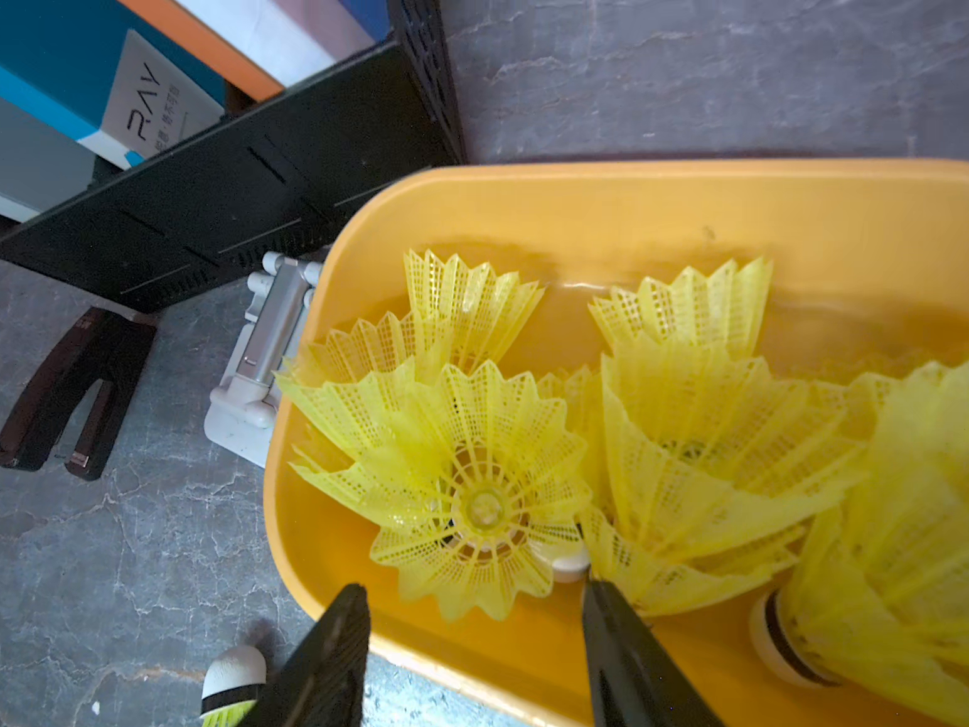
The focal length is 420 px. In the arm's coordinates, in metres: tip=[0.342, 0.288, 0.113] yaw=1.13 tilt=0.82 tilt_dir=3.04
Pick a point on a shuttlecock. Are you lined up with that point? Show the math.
Shuttlecock: at (927, 605)
Going straight down, the gripper lands at: (535, 571)
Error right in the picture: about 0.091 m
Error up in the picture: about 0.003 m
Picture right, in the arm's axes = (cos(yaw), sin(yaw)) = (cos(1.13), sin(1.13)) = (0.427, 0.904)
Picture up, in the arm's axes = (-sin(yaw), cos(yaw)) = (-0.904, 0.427)
Move = error right * picture right + error up * picture up = 0.091 * (0.427, 0.904) + 0.003 * (-0.904, 0.427) = (0.036, 0.084) m
Goal = tip + move = (0.342, 0.288) + (0.036, 0.084) = (0.378, 0.372) m
Length of the move = sqrt(0.036^2 + 0.084^2) = 0.091 m
Lined up (within 0.02 m)? 0.091 >= 0.02, so no
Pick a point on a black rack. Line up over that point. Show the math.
Black rack: at (265, 184)
Going straight down, the gripper lands at: (535, 571)
Error right in the picture: about -0.128 m
Error up in the picture: about 0.168 m
Picture right, in the arm's axes = (cos(yaw), sin(yaw)) = (cos(1.13), sin(1.13)) = (0.427, 0.904)
Picture up, in the arm's axes = (-sin(yaw), cos(yaw)) = (-0.904, 0.427)
Move = error right * picture right + error up * picture up = -0.128 * (0.427, 0.904) + 0.168 * (-0.904, 0.427) = (-0.207, -0.044) m
Goal = tip + move = (0.342, 0.288) + (-0.207, -0.044) = (0.135, 0.244) m
Length of the move = sqrt((-0.207)^2 + (-0.044)^2) = 0.212 m
Lined up already (within 0.02 m)? 0.212 >= 0.02, so no
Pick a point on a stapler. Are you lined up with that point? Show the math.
Stapler: at (102, 349)
Going straight down, the gripper lands at: (535, 571)
Error right in the picture: about -0.280 m
Error up in the picture: about 0.110 m
Picture right, in the arm's axes = (cos(yaw), sin(yaw)) = (cos(1.13), sin(1.13)) = (0.427, 0.904)
Picture up, in the arm's axes = (-sin(yaw), cos(yaw)) = (-0.904, 0.427)
Move = error right * picture right + error up * picture up = -0.280 * (0.427, 0.904) + 0.110 * (-0.904, 0.427) = (-0.219, -0.206) m
Goal = tip + move = (0.342, 0.288) + (-0.219, -0.206) = (0.123, 0.082) m
Length of the move = sqrt((-0.219)^2 + (-0.206)^2) = 0.301 m
Lined up (within 0.02 m)? 0.301 >= 0.02, so no
